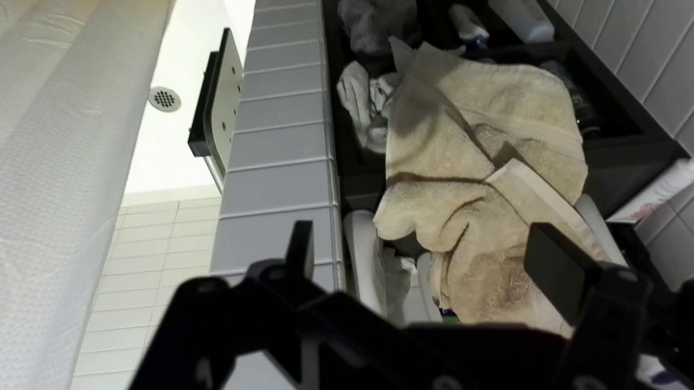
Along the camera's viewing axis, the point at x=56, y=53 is 77.0 cm out.
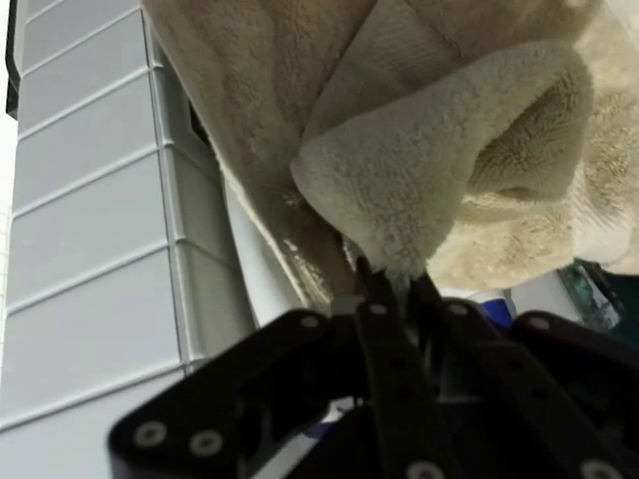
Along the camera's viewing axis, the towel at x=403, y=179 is 14.5 cm out.
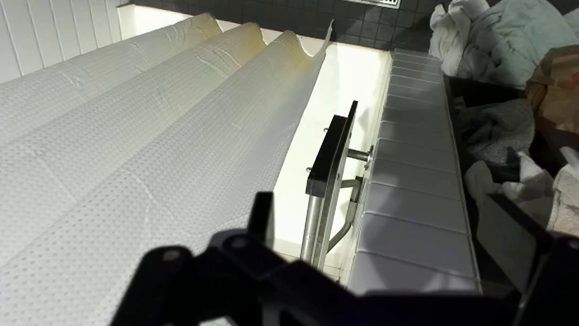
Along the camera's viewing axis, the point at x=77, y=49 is 125.9 cm out.
